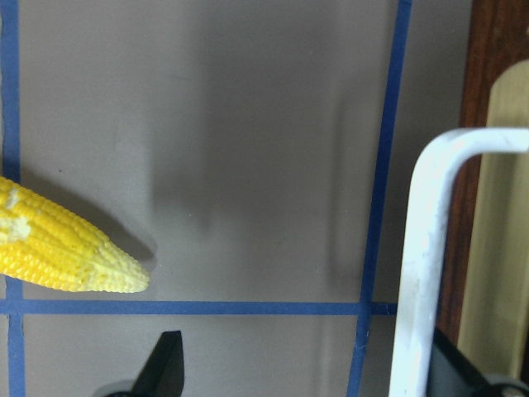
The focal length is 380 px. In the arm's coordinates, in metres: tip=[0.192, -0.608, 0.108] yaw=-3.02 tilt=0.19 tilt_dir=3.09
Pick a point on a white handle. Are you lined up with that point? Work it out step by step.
White handle: at (417, 249)
Going straight down, the gripper lands at: (256, 259)
Error right in the image: about 0.038 m
Error up in the image: about 0.042 m
Image right, in the arm's axes = (cos(yaw), sin(yaw)) = (cos(-3.02), sin(-3.02)) = (-0.993, -0.121)
Image up, in the arm's axes = (-sin(yaw), cos(yaw)) = (0.121, -0.993)
Move = error right * image right + error up * image up = 0.038 * (-0.993, -0.121) + 0.042 * (0.121, -0.993) = (-0.033, -0.046) m
Target = tip + move = (0.192, -0.608) + (-0.033, -0.046) = (0.159, -0.654) m
Length of the move = sqrt((-0.033)^2 + (-0.046)^2) = 0.057 m
Lined up (within 0.02 m)? 0.057 >= 0.02, so no
